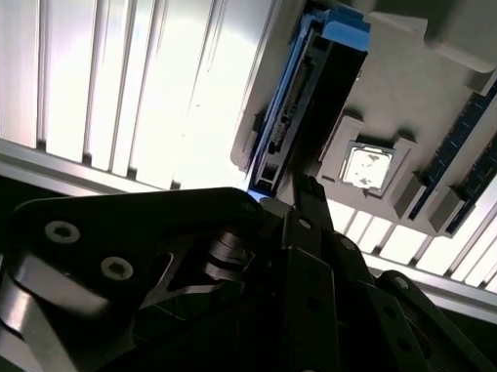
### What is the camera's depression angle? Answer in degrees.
64°.

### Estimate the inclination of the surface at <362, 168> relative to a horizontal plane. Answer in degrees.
1°.

